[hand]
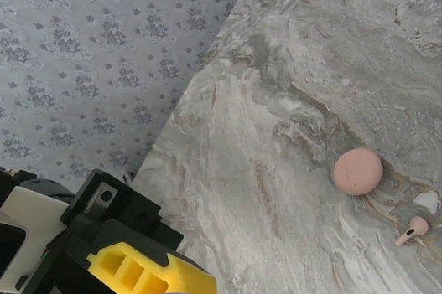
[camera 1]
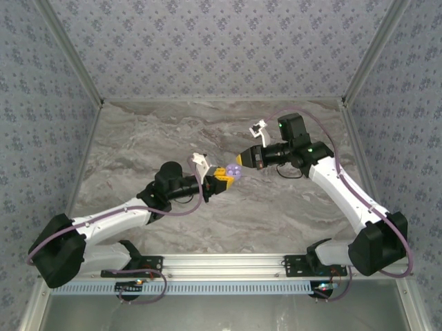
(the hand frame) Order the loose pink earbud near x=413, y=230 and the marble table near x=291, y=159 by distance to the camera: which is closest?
The loose pink earbud, I think.
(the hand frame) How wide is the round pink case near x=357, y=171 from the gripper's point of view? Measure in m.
I'd estimate 0.049m.
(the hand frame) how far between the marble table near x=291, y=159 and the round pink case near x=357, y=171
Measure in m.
My estimate is 0.108m.
